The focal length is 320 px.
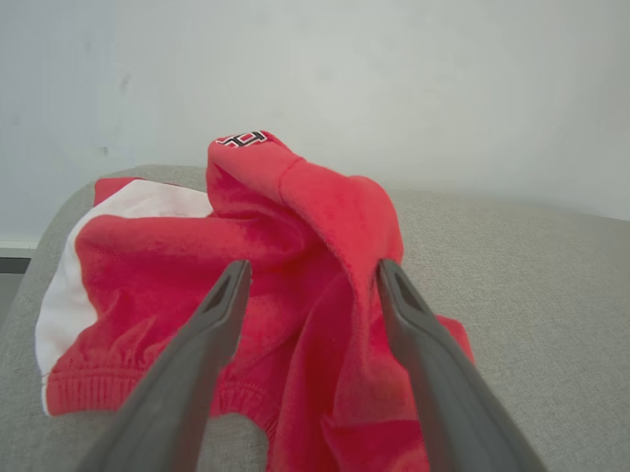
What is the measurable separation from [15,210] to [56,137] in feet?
0.491

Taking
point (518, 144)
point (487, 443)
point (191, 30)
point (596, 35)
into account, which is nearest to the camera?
point (487, 443)

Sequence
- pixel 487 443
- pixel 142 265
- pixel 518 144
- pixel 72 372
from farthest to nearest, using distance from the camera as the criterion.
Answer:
pixel 518 144, pixel 142 265, pixel 72 372, pixel 487 443

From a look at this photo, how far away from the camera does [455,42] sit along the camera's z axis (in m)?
0.385

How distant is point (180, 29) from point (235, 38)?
0.179 feet

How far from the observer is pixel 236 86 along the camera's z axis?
387 millimetres

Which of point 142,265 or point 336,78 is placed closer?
point 142,265

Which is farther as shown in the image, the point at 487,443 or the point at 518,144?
the point at 518,144

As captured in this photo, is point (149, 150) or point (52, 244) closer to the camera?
point (52, 244)

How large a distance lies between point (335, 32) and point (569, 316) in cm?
36.1

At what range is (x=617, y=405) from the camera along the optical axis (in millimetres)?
183

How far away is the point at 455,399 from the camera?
0.061 m

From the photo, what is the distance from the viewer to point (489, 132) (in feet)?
1.570

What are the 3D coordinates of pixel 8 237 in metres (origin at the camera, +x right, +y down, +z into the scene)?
(-0.460, 0.002, 0.469)

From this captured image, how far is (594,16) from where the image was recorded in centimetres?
37.9

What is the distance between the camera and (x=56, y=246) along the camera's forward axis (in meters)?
0.208

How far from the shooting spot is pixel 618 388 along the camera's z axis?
194 mm

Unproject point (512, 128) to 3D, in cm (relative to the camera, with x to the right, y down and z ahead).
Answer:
(29.9, -16.3, 48.0)

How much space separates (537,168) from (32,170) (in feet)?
2.505

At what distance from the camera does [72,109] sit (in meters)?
0.374

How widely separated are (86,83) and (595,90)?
2.197 feet

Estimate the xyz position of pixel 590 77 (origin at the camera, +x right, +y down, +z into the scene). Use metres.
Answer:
(0.388, -0.226, 0.436)

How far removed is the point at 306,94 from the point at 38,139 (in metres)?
0.330
